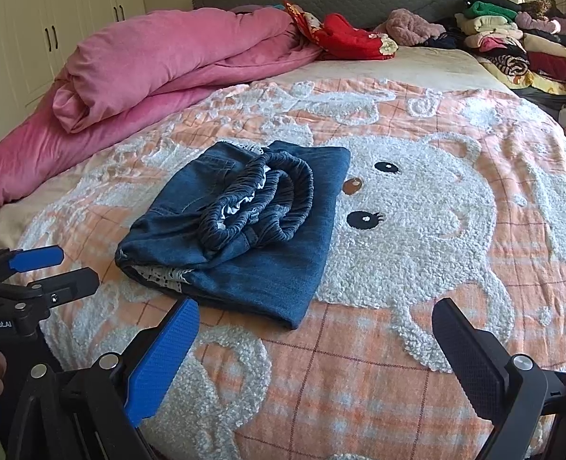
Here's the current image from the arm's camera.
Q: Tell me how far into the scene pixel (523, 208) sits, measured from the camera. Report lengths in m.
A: 0.232 m
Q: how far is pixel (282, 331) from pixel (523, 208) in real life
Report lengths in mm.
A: 278 mm
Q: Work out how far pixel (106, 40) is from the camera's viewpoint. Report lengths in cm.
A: 49.0 cm
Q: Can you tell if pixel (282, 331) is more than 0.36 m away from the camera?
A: No
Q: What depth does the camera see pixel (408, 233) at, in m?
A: 0.243 m
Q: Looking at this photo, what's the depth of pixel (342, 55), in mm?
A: 959 mm
